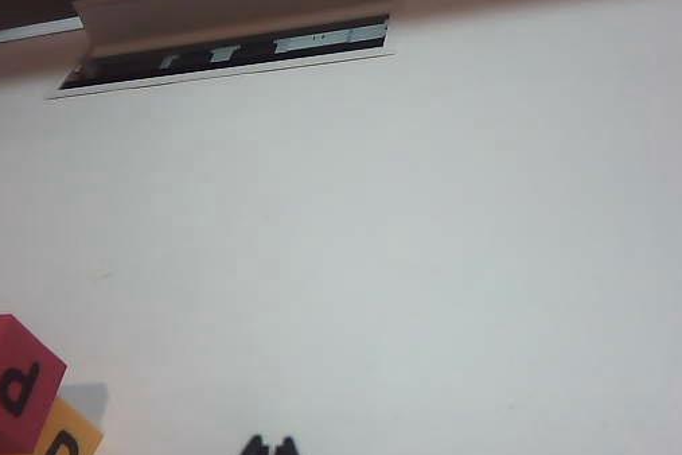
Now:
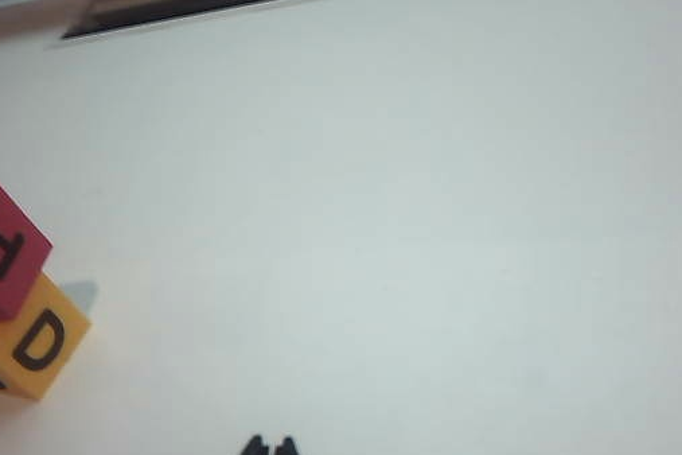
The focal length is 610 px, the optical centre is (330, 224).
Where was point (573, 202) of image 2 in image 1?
[579, 329]
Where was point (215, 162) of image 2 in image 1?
[223, 250]
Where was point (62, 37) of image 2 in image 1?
[60, 86]
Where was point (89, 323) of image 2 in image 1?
[101, 434]
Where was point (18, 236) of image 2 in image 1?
[34, 365]
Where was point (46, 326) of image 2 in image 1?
[61, 447]
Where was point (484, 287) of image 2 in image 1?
[493, 421]
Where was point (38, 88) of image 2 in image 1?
[40, 145]
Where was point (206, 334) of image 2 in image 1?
[219, 454]
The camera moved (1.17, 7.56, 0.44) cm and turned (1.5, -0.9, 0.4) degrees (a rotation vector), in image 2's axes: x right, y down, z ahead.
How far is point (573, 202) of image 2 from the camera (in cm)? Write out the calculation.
Same point in image 1: (579, 329)
Lens distortion: small
With the camera's turn undone = (579, 329) rotated by (-1.5, 0.9, -0.4) degrees = (592, 344)
Shift in y = 344 - 202 = 142 px
Pixels from centre = 344 - 224 = 120 px
Depth = (focal length * move down - pixels from centre * move ahead) / shift = (610 * 7.56 - 120 * 0.44) / 142 = (4611.6 - 52.8) / 142 = 4558.8 / 142 = 32.1 cm
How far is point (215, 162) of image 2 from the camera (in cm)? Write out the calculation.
Same point in image 1: (223, 250)
Lens distortion: small
With the camera's turn undone = (223, 250) rotated by (-1.5, 0.9, -0.4) degrees = (233, 267)
Shift in y = 267 - 162 = 105 px
Pixels from centre = 267 - 224 = 43 px
Depth = (focal length * move down - pixels from centre * move ahead) / shift = (610 * 7.56 - 43 * 0.44) / 105 = (4611.6 - 18.92) / 105 = 4592.68 / 105 = 43.7 cm
